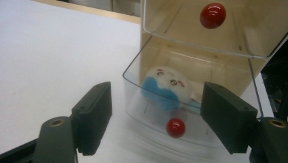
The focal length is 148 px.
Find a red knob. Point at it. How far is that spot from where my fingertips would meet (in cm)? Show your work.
Where the fingertips would meet: at (155, 89), depth: about 11.2 cm
Red knob: at (212, 15), depth: about 10.2 cm
Forward = object depth - fingertip depth = 10.2 - 11.2 = -1.0 cm
Right of the fingertips: about 3.9 cm
Down from the fingertips: about -5.2 cm
Total distance = sqrt(forward^2 + right^2 + down^2) = sqrt((-1.0)^2 + 3.9^2 + (-5.2)^2) = 6.6 cm
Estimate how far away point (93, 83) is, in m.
0.24
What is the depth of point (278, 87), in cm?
108.0
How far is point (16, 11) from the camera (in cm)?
41.8
